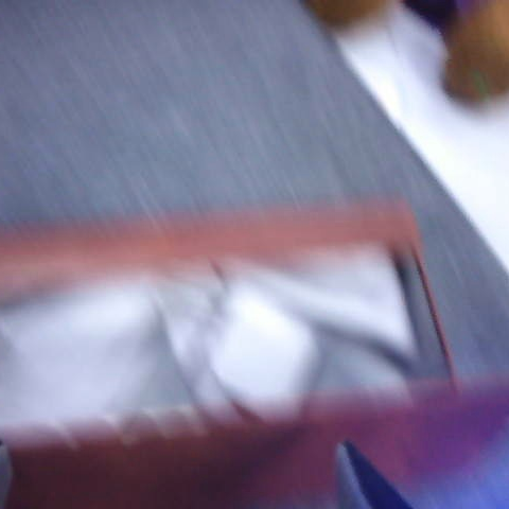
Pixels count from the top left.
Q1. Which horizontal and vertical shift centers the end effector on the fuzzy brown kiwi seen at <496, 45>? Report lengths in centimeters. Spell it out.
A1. Seventeen centimetres right; five centimetres up.

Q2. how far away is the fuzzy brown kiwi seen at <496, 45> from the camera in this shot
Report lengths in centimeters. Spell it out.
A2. Twenty-eight centimetres.

